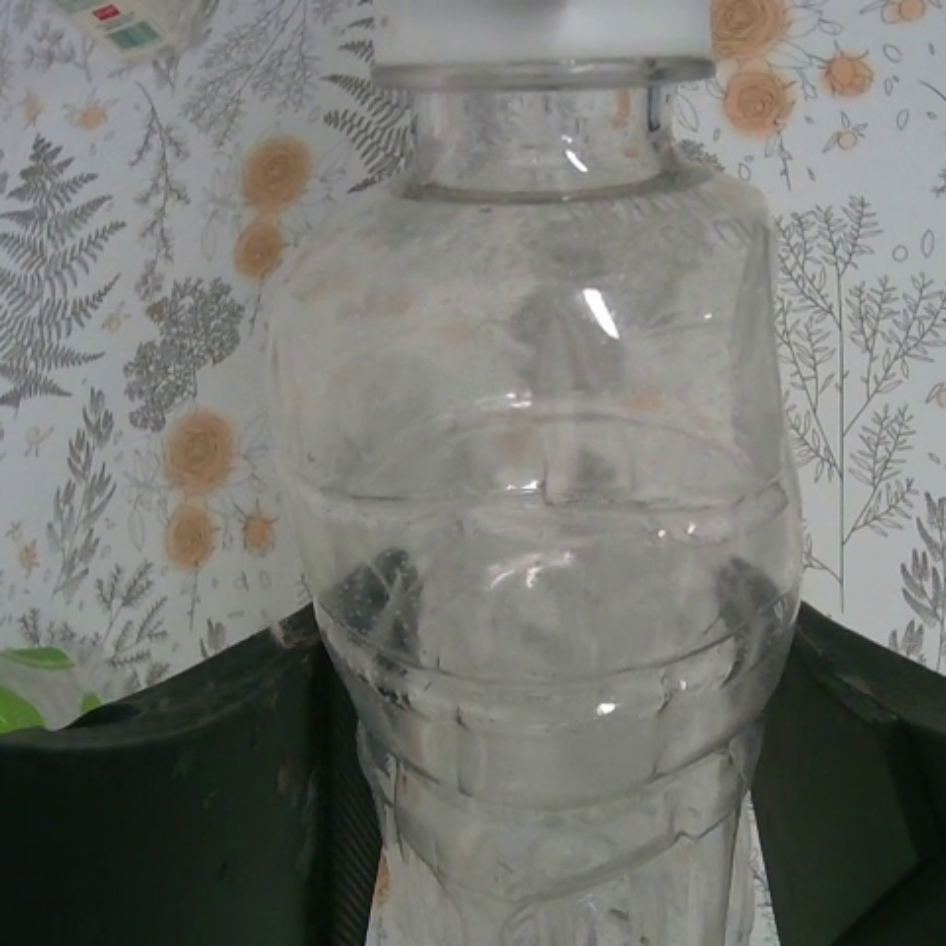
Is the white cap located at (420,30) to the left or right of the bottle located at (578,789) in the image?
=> left
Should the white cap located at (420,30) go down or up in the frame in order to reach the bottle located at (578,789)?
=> down
